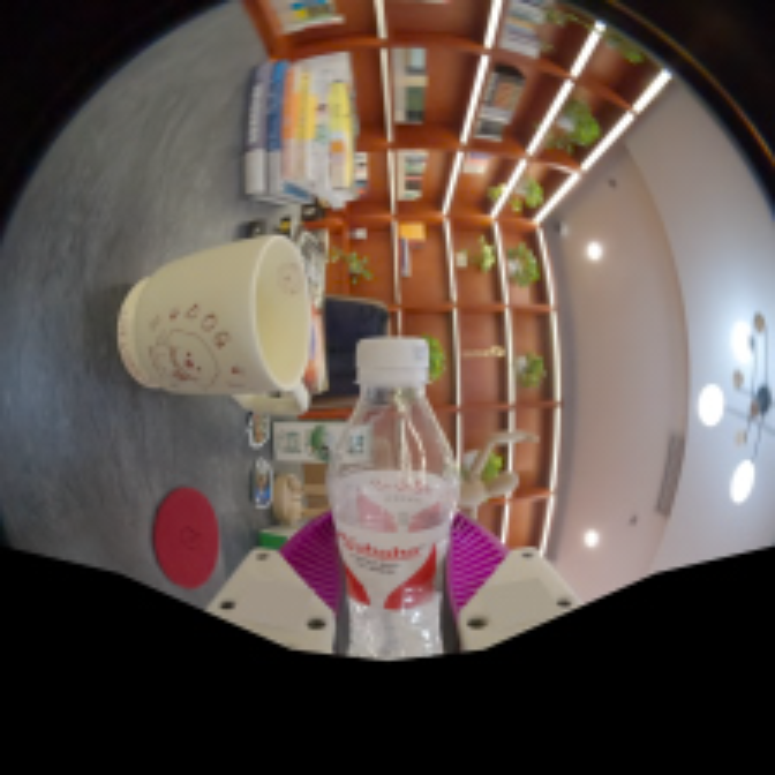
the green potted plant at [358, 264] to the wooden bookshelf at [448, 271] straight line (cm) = 75
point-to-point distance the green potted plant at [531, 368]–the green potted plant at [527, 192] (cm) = 141
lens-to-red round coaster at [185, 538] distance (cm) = 17
